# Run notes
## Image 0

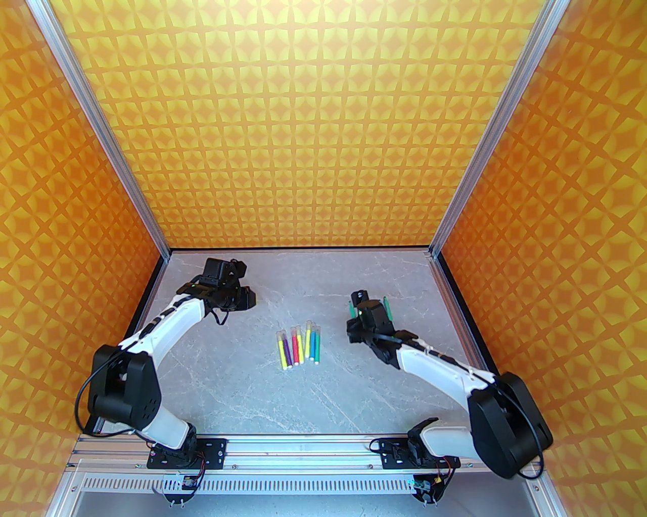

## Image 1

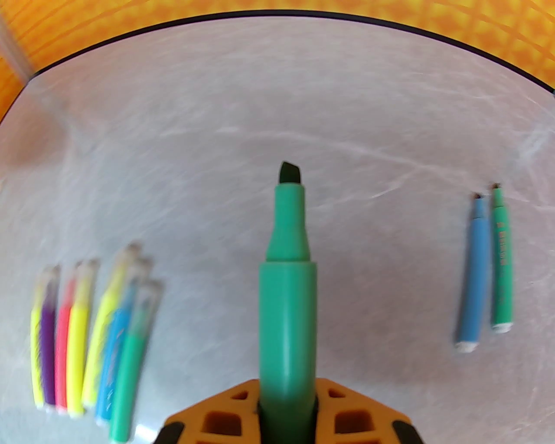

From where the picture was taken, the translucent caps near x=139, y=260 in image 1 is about 0.203 meters away.
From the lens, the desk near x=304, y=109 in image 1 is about 0.238 meters away.
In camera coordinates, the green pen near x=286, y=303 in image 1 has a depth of 0.066 meters.
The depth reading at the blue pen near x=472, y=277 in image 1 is 0.165 meters.
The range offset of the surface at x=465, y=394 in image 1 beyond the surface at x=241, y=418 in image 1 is 0.084 meters.
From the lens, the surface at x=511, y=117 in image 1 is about 0.226 meters away.
